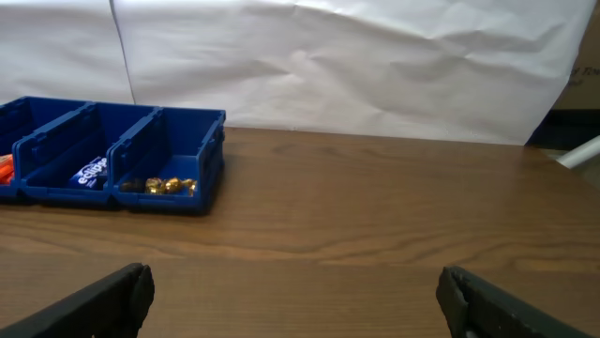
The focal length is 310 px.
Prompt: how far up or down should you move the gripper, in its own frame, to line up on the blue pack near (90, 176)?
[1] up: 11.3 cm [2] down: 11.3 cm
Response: 2

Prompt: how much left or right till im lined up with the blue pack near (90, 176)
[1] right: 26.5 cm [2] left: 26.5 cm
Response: 2

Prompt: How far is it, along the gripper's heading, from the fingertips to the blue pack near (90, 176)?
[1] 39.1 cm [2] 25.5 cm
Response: 2

